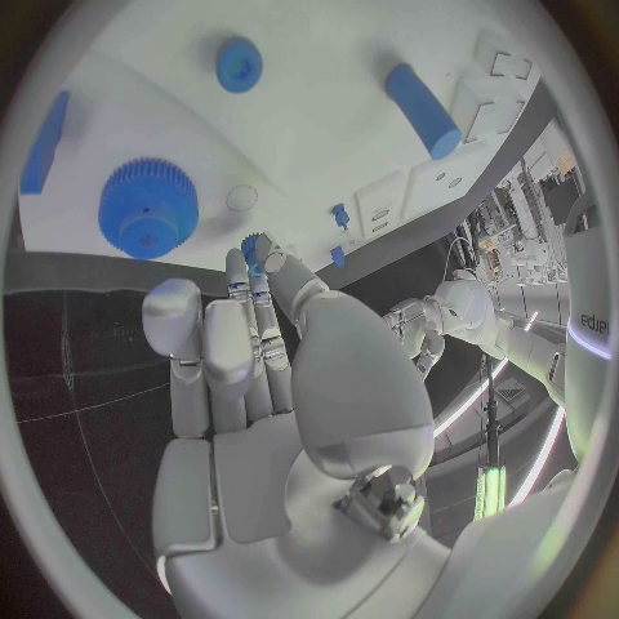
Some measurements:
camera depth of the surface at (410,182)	149 millimeters
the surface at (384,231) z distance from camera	266 millimeters
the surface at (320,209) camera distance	156 millimeters
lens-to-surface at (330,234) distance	214 millimeters
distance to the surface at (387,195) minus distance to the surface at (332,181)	33 millimeters
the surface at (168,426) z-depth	429 millimeters
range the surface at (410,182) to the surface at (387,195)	33 millimeters
